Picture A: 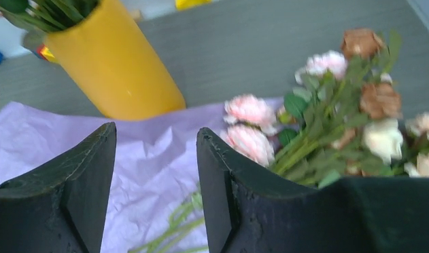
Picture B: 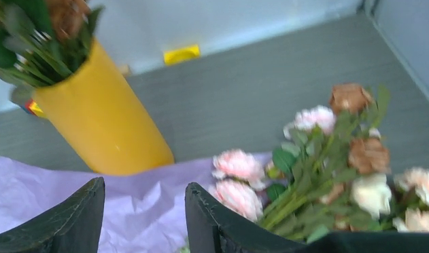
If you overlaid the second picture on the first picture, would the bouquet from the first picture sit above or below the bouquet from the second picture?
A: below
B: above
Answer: B: above
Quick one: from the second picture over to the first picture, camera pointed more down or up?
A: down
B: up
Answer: A: down
